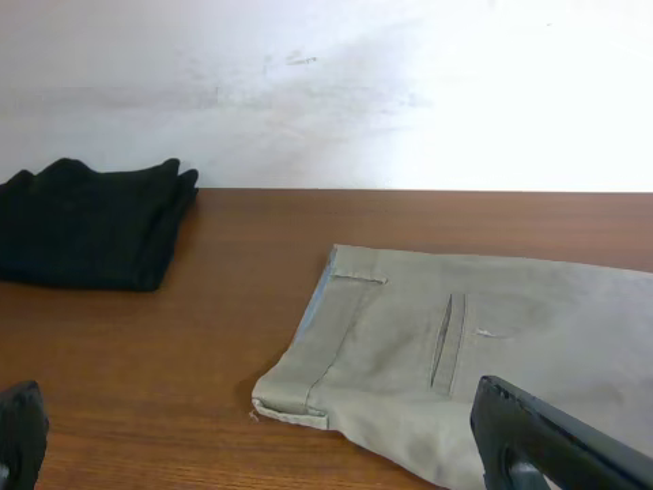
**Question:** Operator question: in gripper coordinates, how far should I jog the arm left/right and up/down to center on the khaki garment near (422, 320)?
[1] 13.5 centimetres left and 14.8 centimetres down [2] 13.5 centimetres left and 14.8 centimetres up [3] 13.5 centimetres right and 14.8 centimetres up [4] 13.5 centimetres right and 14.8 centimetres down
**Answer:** [4] 13.5 centimetres right and 14.8 centimetres down

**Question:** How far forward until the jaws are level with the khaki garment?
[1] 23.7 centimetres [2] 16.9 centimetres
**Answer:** [1] 23.7 centimetres

